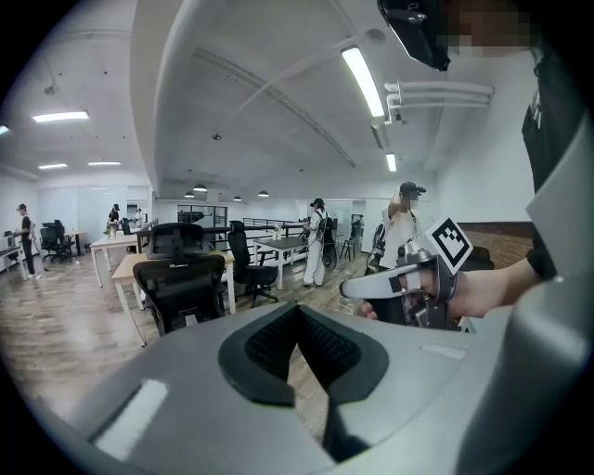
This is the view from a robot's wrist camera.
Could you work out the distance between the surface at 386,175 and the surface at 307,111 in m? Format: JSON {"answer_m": 3.71}
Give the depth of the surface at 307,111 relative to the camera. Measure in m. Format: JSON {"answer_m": 2.35}
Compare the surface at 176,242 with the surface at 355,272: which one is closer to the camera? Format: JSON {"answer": "surface at 176,242"}
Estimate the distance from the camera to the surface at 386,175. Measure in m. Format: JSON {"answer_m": 4.41}
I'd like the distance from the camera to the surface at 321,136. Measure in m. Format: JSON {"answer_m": 3.20}
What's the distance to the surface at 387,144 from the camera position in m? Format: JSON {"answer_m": 2.21}
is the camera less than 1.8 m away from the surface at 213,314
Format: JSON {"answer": true}
